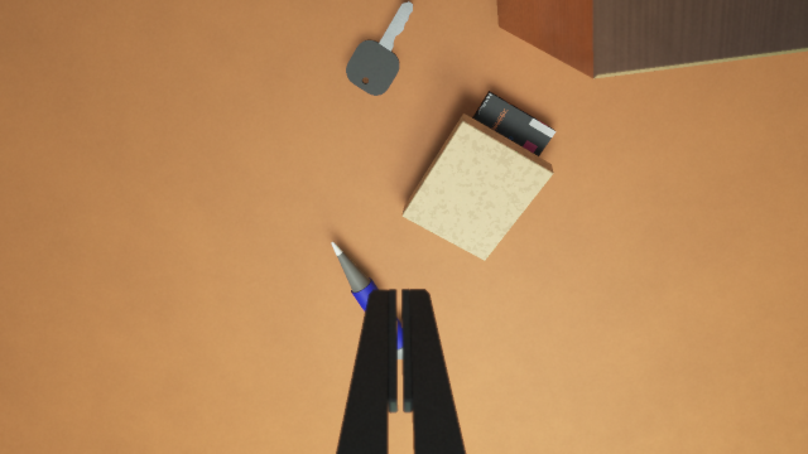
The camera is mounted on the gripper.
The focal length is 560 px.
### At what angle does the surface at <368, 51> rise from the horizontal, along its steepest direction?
0°.

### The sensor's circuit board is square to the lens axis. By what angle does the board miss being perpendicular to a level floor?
67°.

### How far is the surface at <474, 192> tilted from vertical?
81°.

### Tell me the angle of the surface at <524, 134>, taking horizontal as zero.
0°.

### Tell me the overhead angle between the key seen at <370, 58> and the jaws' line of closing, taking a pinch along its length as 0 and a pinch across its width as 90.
57°.

